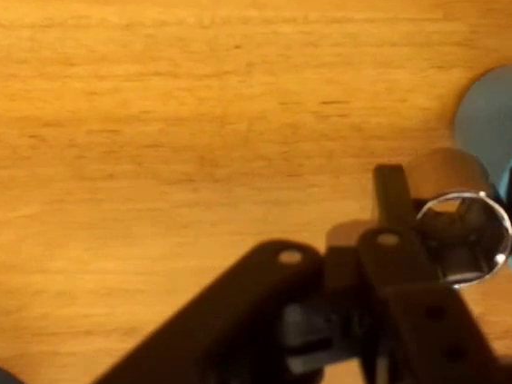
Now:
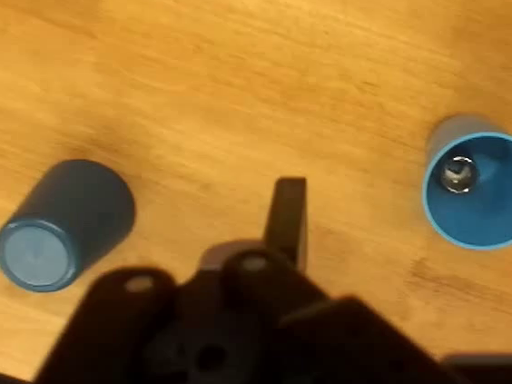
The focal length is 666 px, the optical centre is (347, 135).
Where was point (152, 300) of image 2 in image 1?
on the gripper
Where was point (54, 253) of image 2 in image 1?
out of view
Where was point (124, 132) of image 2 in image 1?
out of view
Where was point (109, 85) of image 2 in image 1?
out of view
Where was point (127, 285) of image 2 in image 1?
on the gripper
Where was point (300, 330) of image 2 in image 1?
on the gripper
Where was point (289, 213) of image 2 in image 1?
on the gripper
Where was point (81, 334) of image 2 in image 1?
on the gripper
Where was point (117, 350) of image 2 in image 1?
on the gripper
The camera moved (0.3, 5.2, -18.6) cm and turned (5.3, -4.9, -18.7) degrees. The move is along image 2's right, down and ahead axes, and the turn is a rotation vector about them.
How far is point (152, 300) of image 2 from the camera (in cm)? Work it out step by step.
Same point in image 1: it moves with the camera, so can't triangulate
Depth by eye ~ 10.6 cm
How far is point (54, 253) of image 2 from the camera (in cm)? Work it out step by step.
Same point in image 1: out of view, so can't triangulate
Depth by eye ~ 42.1 cm
